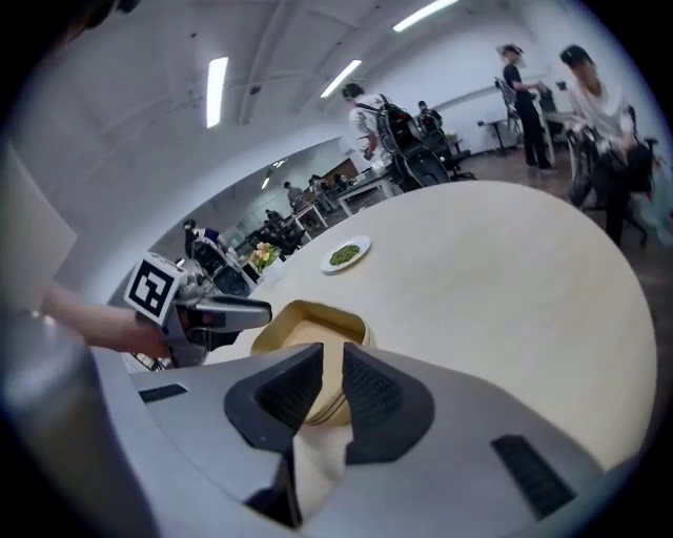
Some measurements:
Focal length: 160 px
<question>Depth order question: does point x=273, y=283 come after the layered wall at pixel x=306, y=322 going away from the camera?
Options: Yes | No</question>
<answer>Yes</answer>
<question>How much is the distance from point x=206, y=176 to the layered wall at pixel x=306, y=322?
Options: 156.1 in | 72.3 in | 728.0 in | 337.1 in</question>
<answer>156.1 in</answer>
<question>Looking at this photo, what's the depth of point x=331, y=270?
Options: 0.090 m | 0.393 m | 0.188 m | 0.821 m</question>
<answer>0.393 m</answer>
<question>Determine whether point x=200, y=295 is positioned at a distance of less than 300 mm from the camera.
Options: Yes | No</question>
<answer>Yes</answer>
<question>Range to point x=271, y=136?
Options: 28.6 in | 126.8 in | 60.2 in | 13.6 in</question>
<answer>126.8 in</answer>
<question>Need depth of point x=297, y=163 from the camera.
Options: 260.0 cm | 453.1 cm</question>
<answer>453.1 cm</answer>
